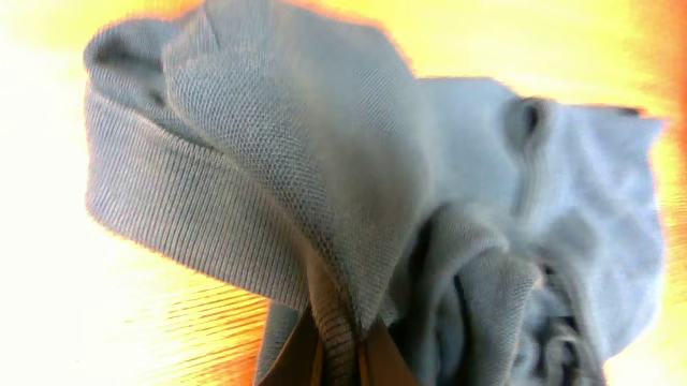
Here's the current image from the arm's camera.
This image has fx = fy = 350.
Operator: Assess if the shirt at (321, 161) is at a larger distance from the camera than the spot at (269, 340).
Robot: No.
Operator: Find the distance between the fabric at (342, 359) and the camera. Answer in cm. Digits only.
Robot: 7.3
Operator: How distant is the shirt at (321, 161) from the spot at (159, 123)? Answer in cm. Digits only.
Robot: 6.7
